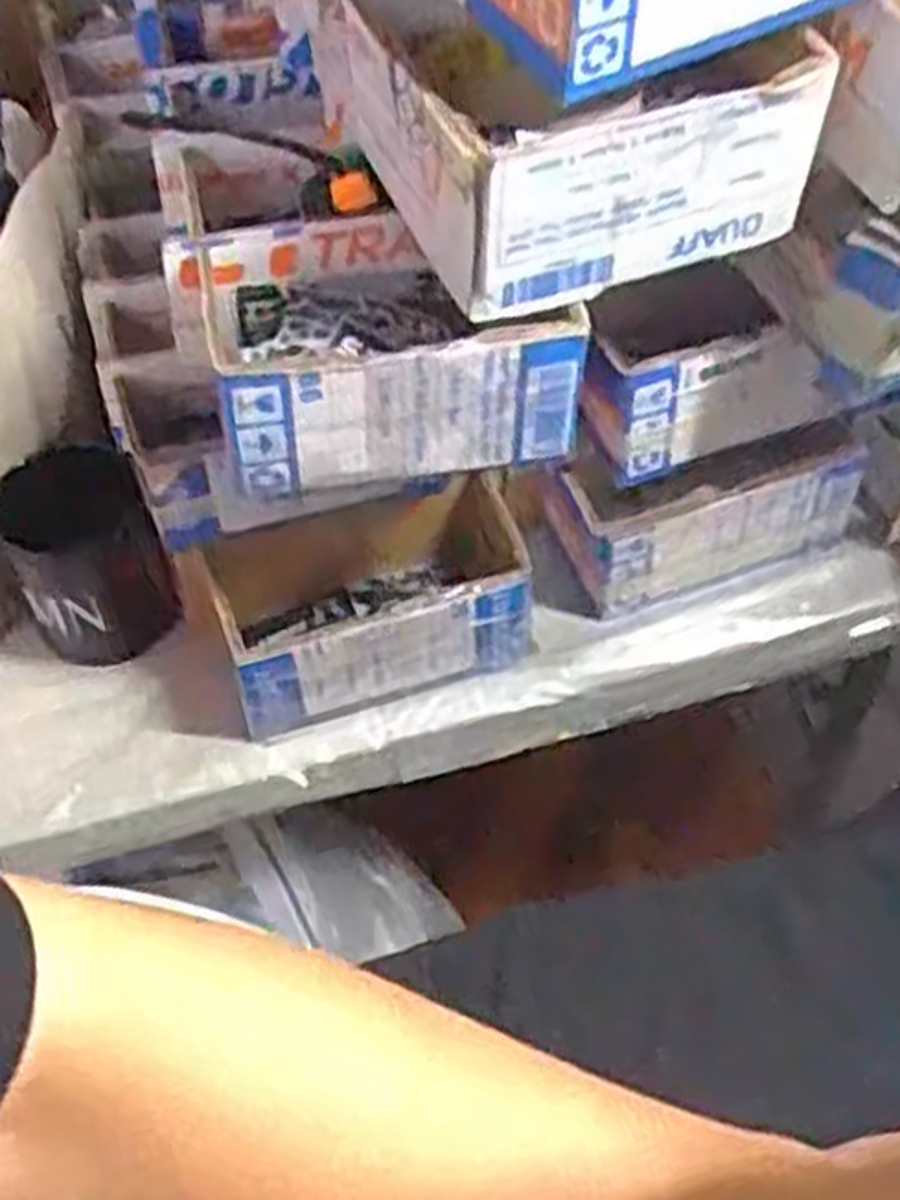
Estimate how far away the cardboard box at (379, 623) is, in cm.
67.6
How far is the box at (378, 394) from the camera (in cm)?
55.3
